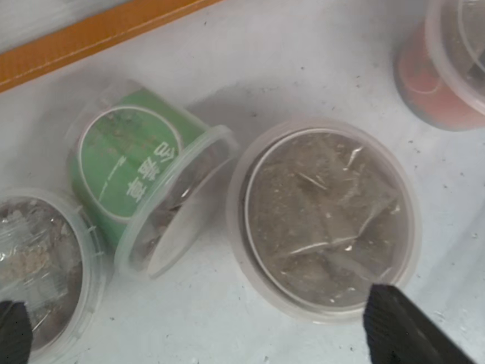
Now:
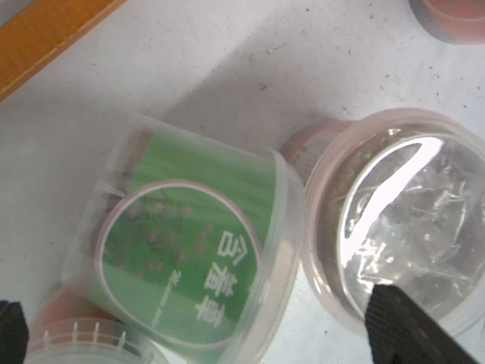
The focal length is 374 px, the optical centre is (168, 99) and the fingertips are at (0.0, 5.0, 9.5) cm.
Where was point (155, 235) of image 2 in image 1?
[119, 131]
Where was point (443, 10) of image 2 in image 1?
[413, 86]
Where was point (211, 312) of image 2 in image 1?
[137, 190]
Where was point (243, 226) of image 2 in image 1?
[176, 142]
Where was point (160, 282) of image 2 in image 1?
[112, 162]
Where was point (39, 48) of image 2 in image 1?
[100, 34]
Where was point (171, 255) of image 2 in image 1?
[124, 146]
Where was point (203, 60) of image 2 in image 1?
[212, 83]
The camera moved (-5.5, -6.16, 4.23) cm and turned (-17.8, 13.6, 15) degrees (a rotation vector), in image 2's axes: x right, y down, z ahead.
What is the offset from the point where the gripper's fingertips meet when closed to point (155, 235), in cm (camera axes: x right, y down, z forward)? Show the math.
In image 1: (119, 131)
Lens distortion: small
With the camera's turn undone = (119, 131) rotated by (17.8, -13.6, -15) degrees = (18, 38)
Disparity in y = 38 - 235 = -197 px
Pixels from centre = 38 - 99 = -61 px
Depth = (focal length * move down - pixels from centre * move ahead) / disparity = (374 * (-6.16) - (-61) * 4.23) / (-197) = (-2303.84 - (-258.03)) / (-197) = -2045.81 / (-197) = 10.4 cm
Right of the camera ≈ -0.4 cm
Down from the camera ≈ 3.5 cm
From the fingertips = (right, down, depth) - fingertips = (-0.4, 3.5, 10.4) - (0.0, 5.0, 9.5) = (-0.4, -1.5, 0.9) cm
Would closing now pinch that exact spot? maybe
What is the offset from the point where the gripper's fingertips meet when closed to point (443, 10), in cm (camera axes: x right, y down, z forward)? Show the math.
In image 1: (413, 86)
Lens distortion: small
With the camera's turn undone = (413, 86) rotated by (17.8, -13.6, -15) degrees = (290, -78)
Disparity in x = 290 - 443 = -153 px
Pixels from centre = 290 - 168 = 122 px
Depth = (focal length * move right - pixels from centre * move ahead) / disparity = (374 * (-5.5) - 122 * 4.23) / (-153) = (-2057 - 516.06) / (-153) = -2573.06 / (-153) = 16.8 cm
Right of the camera ≈ 12.3 cm
Down from the camera ≈ -3.8 cm
From the fingertips = (right, down, depth) - fingertips = (12.3, -3.8, 16.8) - (0.0, 5.0, 9.5) = (12.3, -8.8, 7.3) cm
Would closing now pinch that exact spot? no
